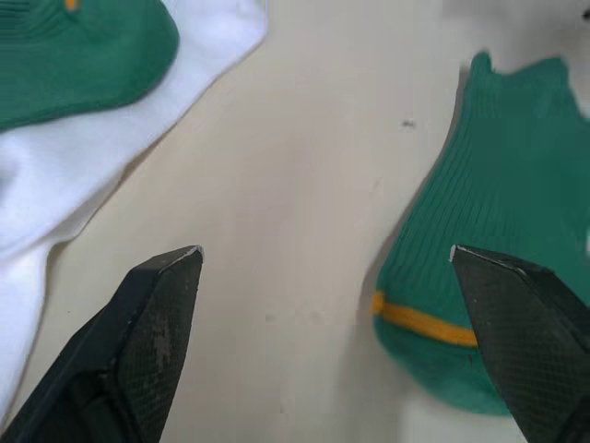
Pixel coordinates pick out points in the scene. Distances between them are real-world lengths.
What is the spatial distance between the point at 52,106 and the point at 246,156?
0.244 ft

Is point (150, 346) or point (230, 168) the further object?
point (230, 168)

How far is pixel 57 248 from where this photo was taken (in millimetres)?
124

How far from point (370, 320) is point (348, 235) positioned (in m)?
0.034

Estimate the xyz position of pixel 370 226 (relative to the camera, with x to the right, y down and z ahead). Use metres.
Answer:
(0.031, 0.002, 0.148)

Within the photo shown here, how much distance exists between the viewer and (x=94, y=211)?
13.2 centimetres

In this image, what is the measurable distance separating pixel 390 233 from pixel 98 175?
0.374 feet

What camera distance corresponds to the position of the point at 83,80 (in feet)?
0.471

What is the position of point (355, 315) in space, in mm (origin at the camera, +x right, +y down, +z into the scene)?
(21, 33, 128)

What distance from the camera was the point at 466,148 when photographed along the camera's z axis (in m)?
0.175

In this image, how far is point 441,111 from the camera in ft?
0.628

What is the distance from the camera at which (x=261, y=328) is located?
0.120 meters

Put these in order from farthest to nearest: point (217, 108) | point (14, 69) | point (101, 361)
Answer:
point (217, 108)
point (14, 69)
point (101, 361)

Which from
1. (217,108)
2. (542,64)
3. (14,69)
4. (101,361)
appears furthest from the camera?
(542,64)

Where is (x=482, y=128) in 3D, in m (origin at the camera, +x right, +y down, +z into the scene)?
(0.095, -0.046, 0.183)

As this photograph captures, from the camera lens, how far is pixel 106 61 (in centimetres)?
15.3

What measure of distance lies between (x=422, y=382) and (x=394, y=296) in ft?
0.096

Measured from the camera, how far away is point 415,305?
129 mm

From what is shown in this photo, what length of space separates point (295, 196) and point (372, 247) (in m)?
0.037

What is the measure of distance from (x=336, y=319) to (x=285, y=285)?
2.1 cm

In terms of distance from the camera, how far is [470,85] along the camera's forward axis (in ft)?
0.664

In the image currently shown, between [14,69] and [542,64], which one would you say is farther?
[542,64]

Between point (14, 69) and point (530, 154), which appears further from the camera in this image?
point (530, 154)
